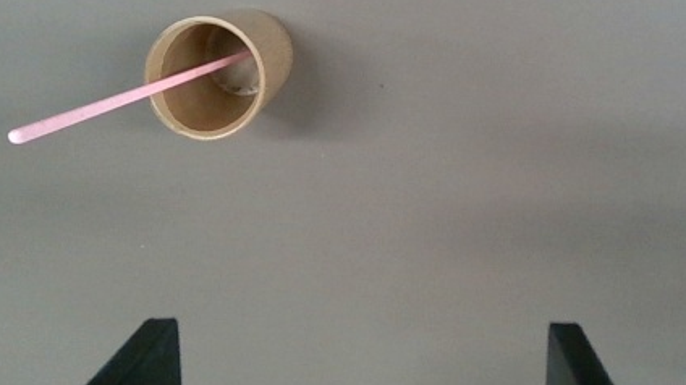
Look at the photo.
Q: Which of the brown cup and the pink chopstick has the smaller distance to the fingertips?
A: the pink chopstick
